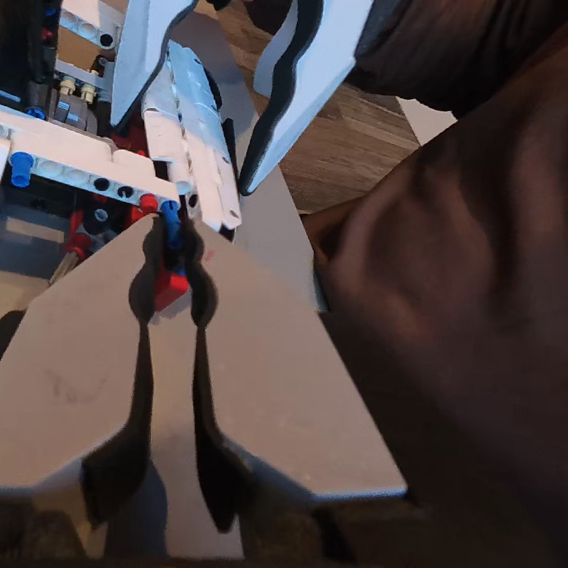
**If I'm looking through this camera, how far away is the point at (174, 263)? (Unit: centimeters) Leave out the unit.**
15.1

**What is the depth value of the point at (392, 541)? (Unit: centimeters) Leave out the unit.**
6.4

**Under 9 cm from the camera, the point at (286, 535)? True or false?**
True.

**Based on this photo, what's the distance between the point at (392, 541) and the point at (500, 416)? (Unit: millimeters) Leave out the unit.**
168

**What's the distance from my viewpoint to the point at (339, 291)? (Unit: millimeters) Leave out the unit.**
260

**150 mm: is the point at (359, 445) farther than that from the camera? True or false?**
False.

